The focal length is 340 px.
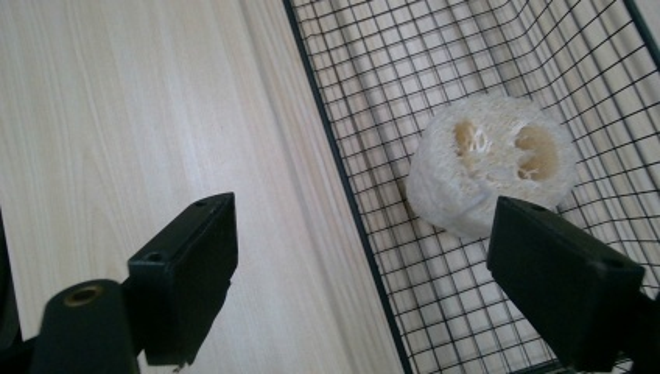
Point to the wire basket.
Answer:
(467, 296)

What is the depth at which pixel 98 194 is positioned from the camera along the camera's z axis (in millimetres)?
239

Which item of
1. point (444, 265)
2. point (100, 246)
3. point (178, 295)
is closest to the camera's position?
point (178, 295)

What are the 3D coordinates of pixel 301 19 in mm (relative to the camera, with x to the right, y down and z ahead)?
(-20, -121, 245)

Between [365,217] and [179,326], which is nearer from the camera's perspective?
[179,326]

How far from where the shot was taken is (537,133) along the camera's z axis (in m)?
0.143

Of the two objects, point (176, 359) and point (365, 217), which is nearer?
point (176, 359)

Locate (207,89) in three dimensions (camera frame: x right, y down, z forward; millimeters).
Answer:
(-88, -70, 243)

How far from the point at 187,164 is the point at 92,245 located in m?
0.087

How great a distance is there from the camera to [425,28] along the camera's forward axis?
0.773 ft

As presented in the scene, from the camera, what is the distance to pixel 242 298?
8.68 inches

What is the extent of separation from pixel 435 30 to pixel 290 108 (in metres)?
0.115

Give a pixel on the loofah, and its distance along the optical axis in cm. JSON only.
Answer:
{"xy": [492, 165], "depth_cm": 13.9}

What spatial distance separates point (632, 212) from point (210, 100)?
0.284 m

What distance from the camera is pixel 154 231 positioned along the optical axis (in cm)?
23.2

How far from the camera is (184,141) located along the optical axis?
0.784 feet

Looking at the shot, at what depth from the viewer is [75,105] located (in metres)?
0.251

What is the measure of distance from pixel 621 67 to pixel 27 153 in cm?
41.9

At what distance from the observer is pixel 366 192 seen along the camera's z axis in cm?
22.4
